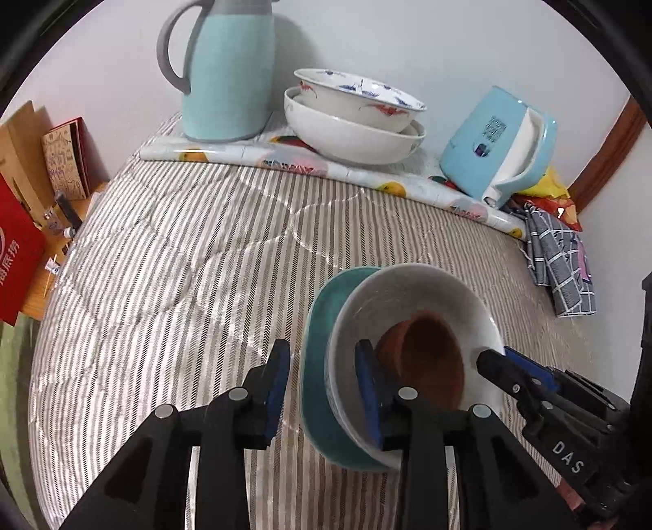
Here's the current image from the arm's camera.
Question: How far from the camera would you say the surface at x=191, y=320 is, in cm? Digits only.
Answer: 17.3

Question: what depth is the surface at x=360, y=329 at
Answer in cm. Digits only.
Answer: 14.0

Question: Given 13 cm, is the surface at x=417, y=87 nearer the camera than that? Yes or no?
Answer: No.

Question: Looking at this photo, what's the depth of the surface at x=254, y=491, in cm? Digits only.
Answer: 12.2

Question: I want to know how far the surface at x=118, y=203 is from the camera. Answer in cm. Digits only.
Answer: 20.3

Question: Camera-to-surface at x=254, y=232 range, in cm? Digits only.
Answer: 22.3

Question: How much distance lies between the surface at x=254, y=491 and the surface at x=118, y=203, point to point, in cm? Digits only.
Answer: 30.8

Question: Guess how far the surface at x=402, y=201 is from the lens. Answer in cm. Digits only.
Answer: 29.5

